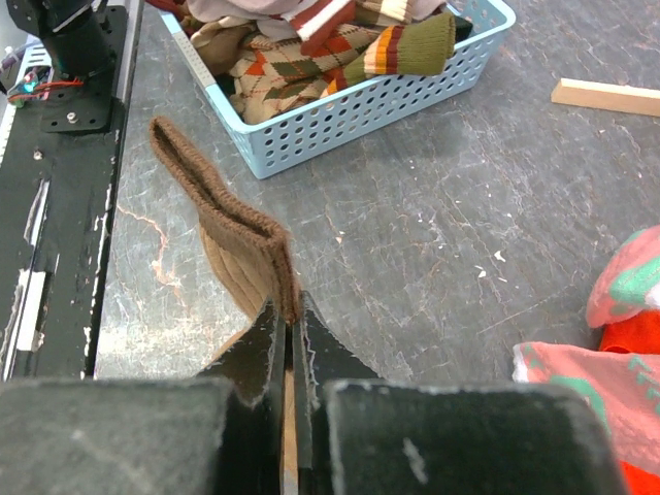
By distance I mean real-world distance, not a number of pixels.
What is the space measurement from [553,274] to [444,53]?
0.211 m

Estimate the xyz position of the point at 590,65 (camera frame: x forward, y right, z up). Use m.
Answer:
(0.528, 0.295, 0.207)

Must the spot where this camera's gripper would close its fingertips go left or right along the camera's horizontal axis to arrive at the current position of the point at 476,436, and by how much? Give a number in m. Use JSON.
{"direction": "right", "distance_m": 0.024}

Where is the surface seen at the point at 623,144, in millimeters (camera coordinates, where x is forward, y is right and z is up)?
(475, 298, 105)

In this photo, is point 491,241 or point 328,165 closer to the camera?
point 491,241

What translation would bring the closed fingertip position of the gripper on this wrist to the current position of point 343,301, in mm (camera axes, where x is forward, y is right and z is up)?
(232, 24, -29)

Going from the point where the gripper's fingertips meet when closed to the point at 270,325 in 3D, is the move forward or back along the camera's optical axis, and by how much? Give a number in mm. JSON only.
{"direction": "back", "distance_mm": 41}

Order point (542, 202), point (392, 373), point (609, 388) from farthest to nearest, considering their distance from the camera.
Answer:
point (542, 202) → point (392, 373) → point (609, 388)

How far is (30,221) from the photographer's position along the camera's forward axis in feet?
1.288

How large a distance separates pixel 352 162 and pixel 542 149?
19.5cm

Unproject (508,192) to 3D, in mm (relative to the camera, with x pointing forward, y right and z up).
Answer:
(441, 171, 53)

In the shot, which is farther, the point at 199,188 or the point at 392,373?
the point at 392,373

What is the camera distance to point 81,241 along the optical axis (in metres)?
0.390

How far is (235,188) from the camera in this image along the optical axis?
0.427 meters

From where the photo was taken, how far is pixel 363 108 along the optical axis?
416 millimetres

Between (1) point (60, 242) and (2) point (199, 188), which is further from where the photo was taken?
(1) point (60, 242)

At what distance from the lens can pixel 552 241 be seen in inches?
16.48

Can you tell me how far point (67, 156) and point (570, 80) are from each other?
1.720 ft

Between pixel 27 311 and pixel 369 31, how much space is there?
1.252ft

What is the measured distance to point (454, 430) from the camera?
3.3cm

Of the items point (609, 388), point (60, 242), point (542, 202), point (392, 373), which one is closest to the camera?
point (609, 388)

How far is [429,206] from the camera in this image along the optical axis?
0.429 meters

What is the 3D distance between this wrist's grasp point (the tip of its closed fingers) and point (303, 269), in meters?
0.243

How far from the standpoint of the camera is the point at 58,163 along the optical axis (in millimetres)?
425

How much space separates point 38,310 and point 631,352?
43.1cm

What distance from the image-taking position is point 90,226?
15.68 inches

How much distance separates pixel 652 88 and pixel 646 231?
0.970ft
